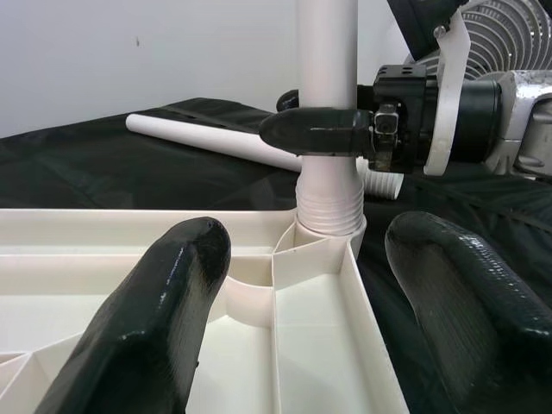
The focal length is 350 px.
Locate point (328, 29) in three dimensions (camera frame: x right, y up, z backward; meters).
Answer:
(0.023, 0.087, -0.170)

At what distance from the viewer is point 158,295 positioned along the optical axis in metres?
0.061

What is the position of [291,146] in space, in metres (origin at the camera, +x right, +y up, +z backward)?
(0.006, 0.033, -0.191)

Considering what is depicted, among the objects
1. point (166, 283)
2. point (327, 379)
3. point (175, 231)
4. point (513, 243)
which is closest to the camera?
point (166, 283)

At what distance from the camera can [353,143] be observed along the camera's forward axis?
0.589ft

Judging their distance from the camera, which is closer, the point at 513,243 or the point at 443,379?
the point at 443,379

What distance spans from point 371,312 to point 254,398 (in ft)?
0.222

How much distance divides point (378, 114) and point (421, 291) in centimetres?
11.4

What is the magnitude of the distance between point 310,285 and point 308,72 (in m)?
0.125

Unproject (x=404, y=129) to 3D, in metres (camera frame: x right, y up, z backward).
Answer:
(0.064, 0.040, -0.179)

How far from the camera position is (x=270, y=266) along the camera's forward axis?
209 millimetres

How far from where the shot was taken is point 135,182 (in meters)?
0.344

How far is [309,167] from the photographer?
0.214 metres

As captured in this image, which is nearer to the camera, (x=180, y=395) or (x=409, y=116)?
(x=180, y=395)

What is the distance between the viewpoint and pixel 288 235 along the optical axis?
233 mm

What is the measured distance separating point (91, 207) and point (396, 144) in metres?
0.253

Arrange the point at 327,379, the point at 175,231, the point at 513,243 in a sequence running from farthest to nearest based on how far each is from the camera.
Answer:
the point at 513,243
the point at 327,379
the point at 175,231

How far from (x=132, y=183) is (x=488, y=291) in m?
0.339

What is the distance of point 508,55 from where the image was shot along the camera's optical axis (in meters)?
0.405

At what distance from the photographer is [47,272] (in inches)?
7.92

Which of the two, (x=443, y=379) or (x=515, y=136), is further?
(x=515, y=136)

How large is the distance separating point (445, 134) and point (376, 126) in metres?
0.035

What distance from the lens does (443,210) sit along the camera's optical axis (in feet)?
1.034
